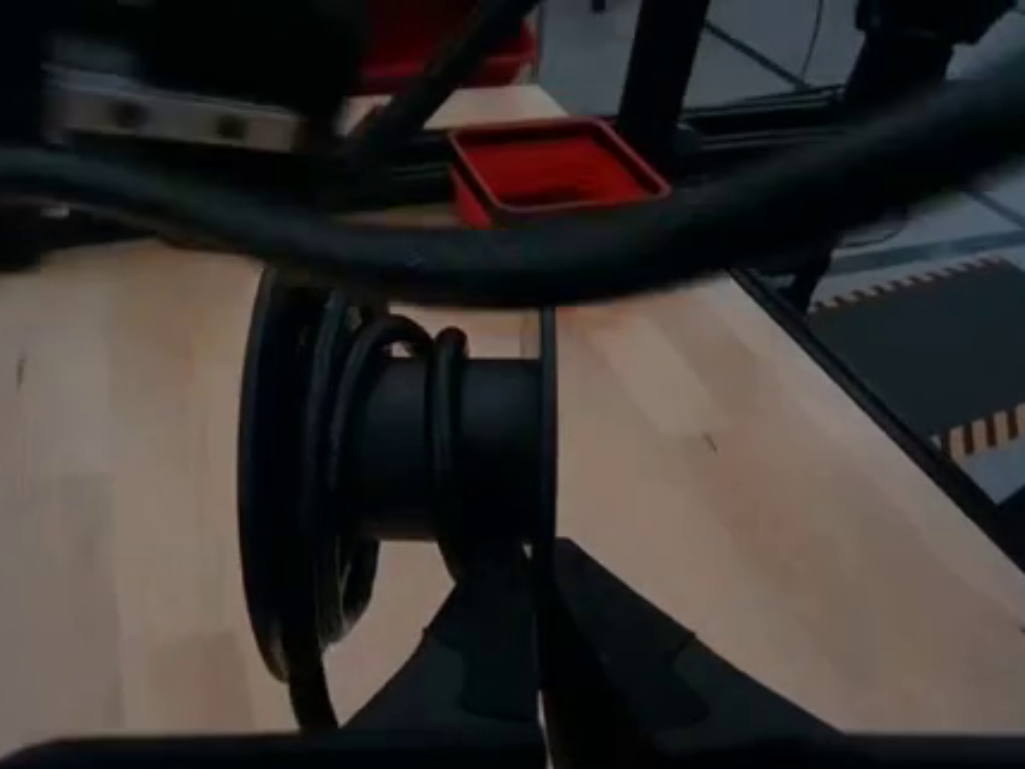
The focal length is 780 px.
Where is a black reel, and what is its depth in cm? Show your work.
Location: (396, 430)
Endpoints: (240, 498), (554, 498)
Size in pixels = 554 − 240 = 314 px
Physical size ≈ 4.3 cm
Depth = focal length × physical size ÷ size in pixels = 780 × 4.3 ÷ 314 = 10.7 cm
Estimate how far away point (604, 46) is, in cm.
292.3
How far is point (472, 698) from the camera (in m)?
0.06
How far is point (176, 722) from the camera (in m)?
0.27
